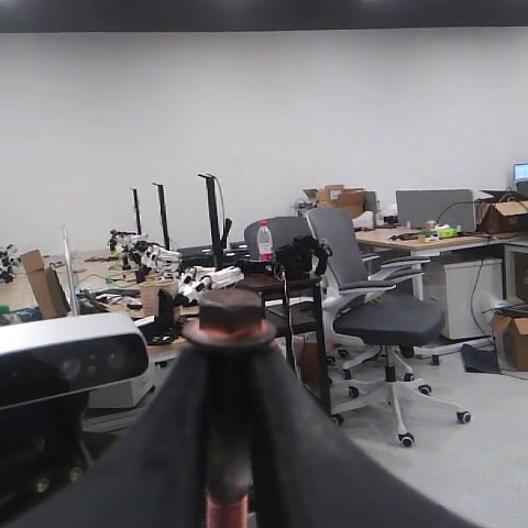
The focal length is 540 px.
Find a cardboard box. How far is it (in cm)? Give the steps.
Location: (496, 217)
Edge pixels: (508, 201), (508, 232)
Span in the image = 232 - 201 = 31 px
True span ≈ 21.4 cm
Distance = focal length × true span / span in the image = 540 × 21.4 / 31 = 372.8 cm
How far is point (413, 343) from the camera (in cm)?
246.5
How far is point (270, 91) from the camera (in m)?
4.825
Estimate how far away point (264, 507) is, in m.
0.096
